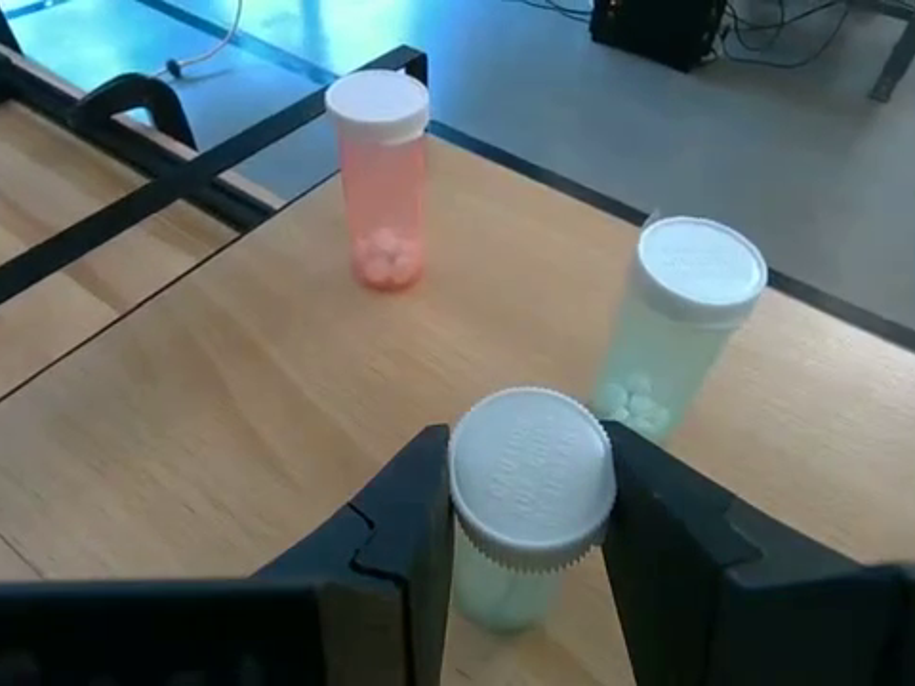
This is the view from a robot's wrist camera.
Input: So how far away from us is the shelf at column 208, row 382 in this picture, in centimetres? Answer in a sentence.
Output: The distance from the camera to the shelf at column 208, row 382 is 17.2 centimetres.
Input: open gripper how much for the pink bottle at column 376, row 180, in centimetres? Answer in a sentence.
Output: The pink bottle at column 376, row 180 is roughly 2.3 centimetres across.
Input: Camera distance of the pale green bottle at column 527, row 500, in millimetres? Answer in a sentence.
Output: The camera sees the pale green bottle at column 527, row 500 at a depth of 85 millimetres.
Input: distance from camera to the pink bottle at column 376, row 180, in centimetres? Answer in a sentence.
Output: Relative to the camera, the pink bottle at column 376, row 180 sits at a depth of 16.5 centimetres.
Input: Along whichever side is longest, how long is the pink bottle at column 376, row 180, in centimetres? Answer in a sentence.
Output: Measured end to end, the pink bottle at column 376, row 180 is approximately 6.6 centimetres.
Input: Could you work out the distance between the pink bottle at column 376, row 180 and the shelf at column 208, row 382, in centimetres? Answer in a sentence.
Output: The Euclidean distance from the pink bottle at column 376, row 180 to the shelf at column 208, row 382 measures 7.3 centimetres.
